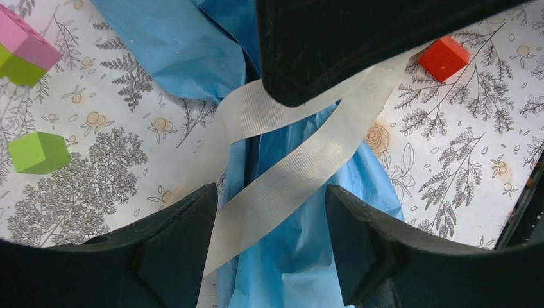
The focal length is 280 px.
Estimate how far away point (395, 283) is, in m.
0.065
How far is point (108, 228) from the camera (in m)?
0.219
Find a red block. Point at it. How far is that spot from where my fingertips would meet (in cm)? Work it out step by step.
Where the fingertips would meet: at (269, 191), depth ~ 14.9 cm
Red block: at (446, 57), depth ~ 19.2 cm
Ahead = object depth - fingertip depth = 19.2 - 14.9 = 4.3 cm
Right of the fingertips ~ 12.4 cm
Down from the fingertips ~ -8.9 cm
Distance = sqrt(ahead**2 + right**2 + down**2) = sqrt(4.3**2 + 12.4**2 + (-8.9)**2) = 15.9 cm
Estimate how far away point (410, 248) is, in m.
0.064
